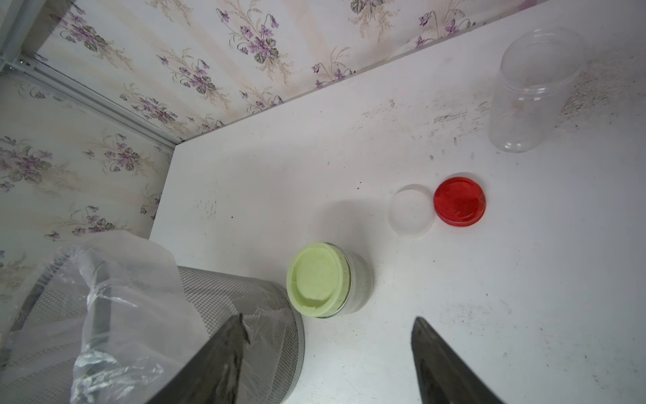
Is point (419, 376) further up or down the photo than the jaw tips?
down

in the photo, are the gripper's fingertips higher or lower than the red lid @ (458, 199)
lower

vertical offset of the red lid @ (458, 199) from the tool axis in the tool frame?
2.0 inches down

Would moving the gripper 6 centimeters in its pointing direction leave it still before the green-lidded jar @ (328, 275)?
yes

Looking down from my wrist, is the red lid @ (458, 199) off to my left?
no

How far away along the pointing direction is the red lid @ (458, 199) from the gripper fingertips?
8.5 inches

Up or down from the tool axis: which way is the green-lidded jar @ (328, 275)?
down

